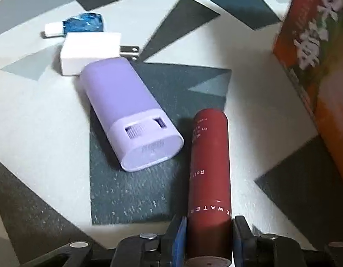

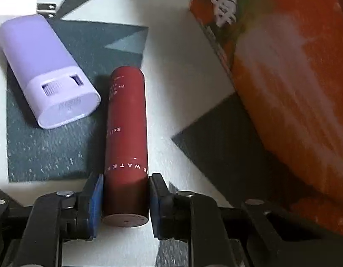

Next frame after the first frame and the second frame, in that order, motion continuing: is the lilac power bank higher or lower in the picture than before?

higher

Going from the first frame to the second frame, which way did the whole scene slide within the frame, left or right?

left

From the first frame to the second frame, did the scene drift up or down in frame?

up

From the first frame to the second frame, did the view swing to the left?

no

